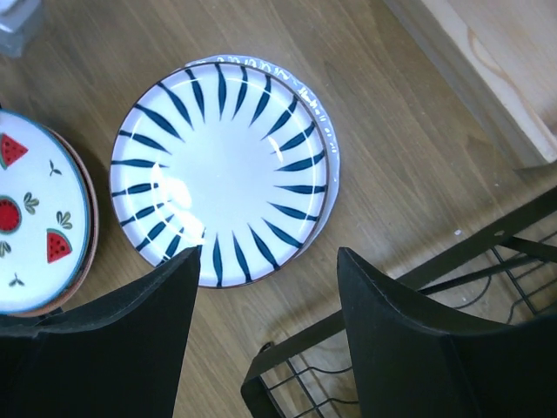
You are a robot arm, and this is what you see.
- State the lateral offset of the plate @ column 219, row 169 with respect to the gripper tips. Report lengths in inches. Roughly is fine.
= 2 to the left
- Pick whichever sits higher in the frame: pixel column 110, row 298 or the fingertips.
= The fingertips.
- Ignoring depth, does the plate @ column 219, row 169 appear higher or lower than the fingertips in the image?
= Higher.
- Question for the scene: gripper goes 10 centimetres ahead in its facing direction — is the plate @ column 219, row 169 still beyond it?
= Yep.
